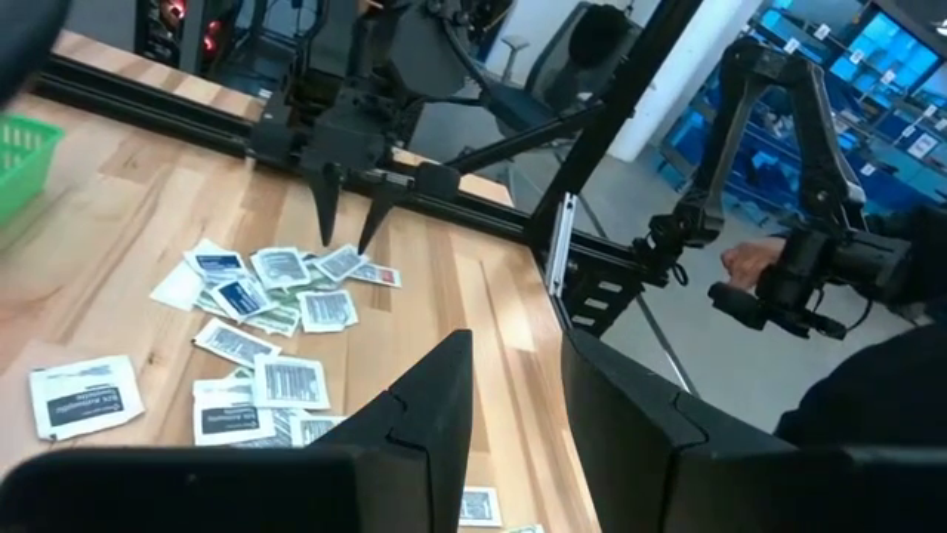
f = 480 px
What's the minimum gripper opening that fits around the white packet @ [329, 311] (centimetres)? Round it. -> 5 centimetres
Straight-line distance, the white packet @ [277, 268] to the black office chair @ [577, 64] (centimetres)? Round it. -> 245 centimetres
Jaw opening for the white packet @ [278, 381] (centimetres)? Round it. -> 5 centimetres
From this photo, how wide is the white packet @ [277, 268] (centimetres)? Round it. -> 5 centimetres
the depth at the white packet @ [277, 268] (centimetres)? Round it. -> 48 centimetres
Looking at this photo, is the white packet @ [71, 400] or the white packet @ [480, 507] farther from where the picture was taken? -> The white packet @ [480, 507]
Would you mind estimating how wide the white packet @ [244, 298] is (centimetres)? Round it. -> 4 centimetres
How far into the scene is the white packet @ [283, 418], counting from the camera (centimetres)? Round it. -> 36 centimetres
